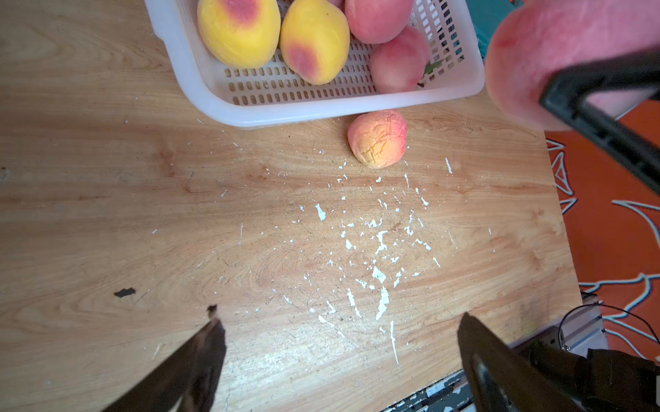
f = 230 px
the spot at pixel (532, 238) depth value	47.9 cm
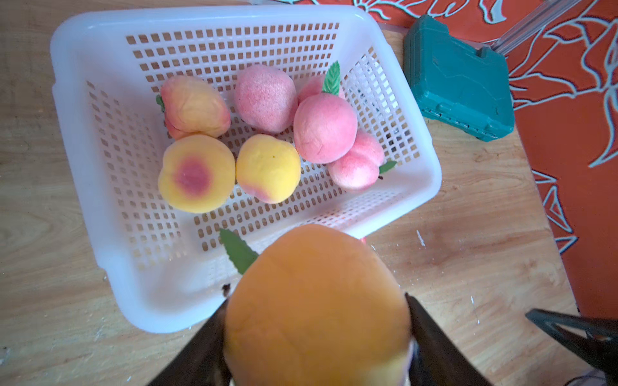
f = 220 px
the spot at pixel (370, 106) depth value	33.9 cm
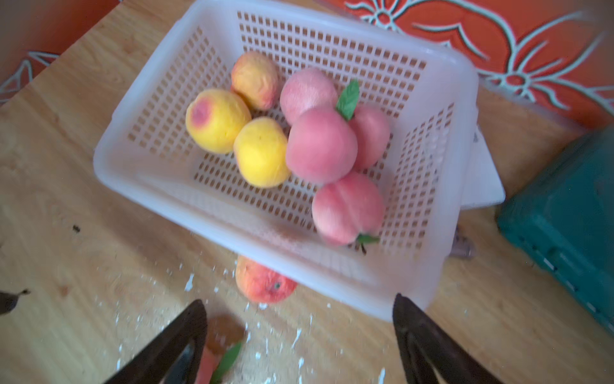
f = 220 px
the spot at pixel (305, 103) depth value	26.0 cm
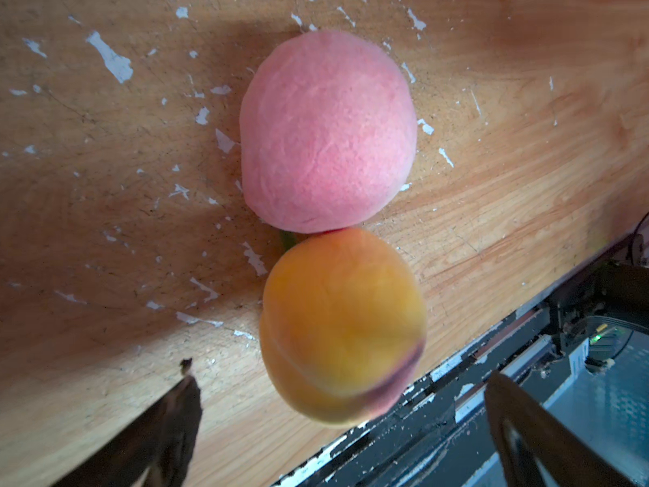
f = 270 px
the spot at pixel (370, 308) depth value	9.8 cm
